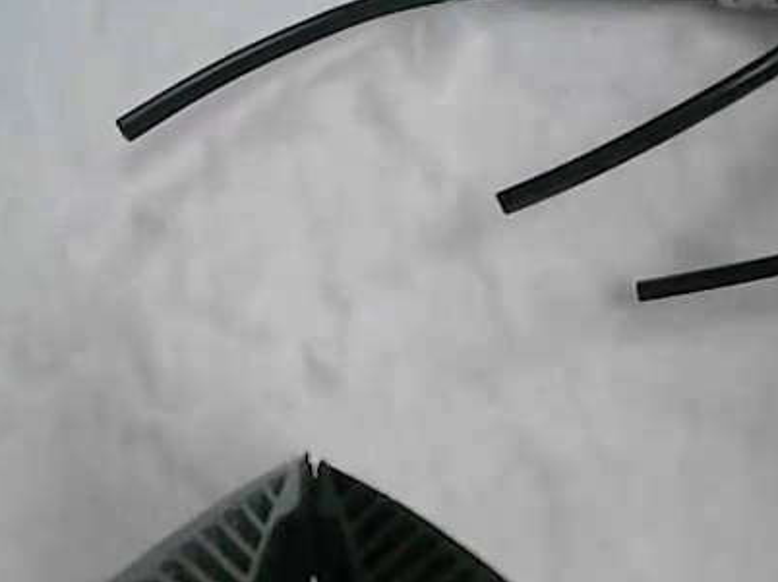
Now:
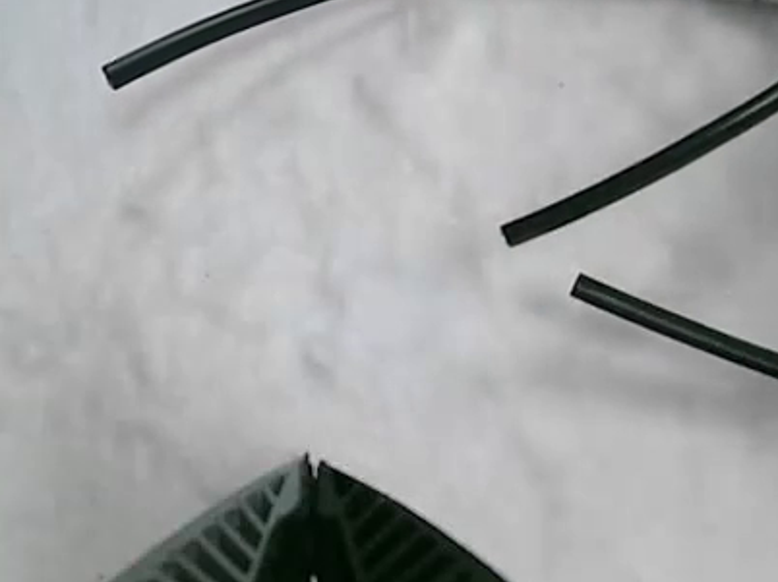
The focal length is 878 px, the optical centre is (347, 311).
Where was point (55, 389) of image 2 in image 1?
[62, 392]
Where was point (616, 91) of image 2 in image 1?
[617, 100]
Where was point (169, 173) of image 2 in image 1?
[179, 180]
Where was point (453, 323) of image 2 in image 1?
[457, 325]
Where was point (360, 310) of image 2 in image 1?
[365, 313]
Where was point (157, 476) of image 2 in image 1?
[162, 477]
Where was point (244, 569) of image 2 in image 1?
on the gripper
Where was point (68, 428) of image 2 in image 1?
[75, 430]
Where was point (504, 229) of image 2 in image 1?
moved
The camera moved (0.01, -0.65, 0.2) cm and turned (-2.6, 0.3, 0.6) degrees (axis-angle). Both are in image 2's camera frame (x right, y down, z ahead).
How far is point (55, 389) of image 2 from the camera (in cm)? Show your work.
Match in image 1: (62, 392)
Lens distortion: small
Corrected for the turn = (62, 392) rotated by (2.6, -0.3, -0.6) degrees = (58, 355)
Shift in y = 355 - 389 = -34 px
Pixels from centre = 355 - 311 = 44 px
Depth = (focal length * move down - pixels from centre * move ahead) / shift = (878 * (-0.65) - 44 * 0.2) / (-34) = (-570.7 - 8.8) / (-34) = -579.5 / (-34) = 17.0 cm
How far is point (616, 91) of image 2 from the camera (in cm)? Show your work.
Match in image 1: (617, 100)
Lens distortion: small
Corrected for the turn = (617, 100) rotated by (2.6, -0.3, -0.6) degrees = (613, 55)
Shift in y = 55 - 91 = -36 px
Pixels from centre = 55 - 311 = -256 px
Depth = (focal length * move down - pixels from centre * move ahead) / shift = (878 * (-0.65) - (-256) * 0.2) / (-36) = (-570.7 - (-51.2)) / (-36) = -519.5 / (-36) = 14.4 cm
